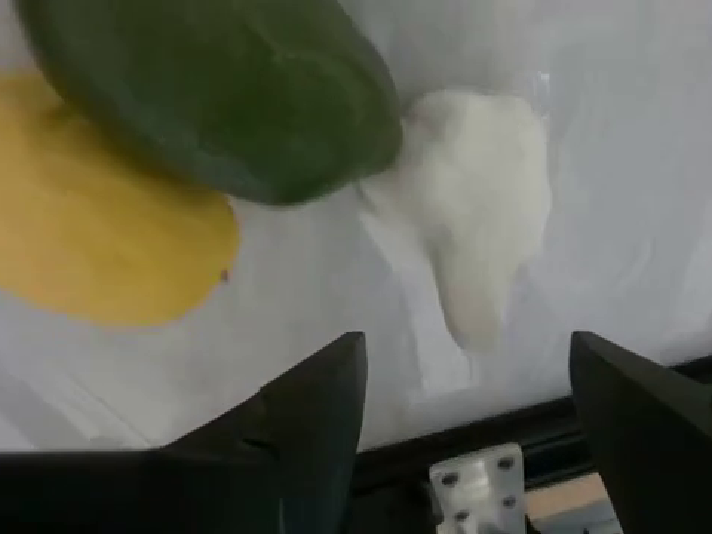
the yellow fruit lateral side relative to the gripper	Left
the yellow fruit distance from viewpoint	10cm
required vertical end effector shift to the yellow fruit, wrist frame	3cm up
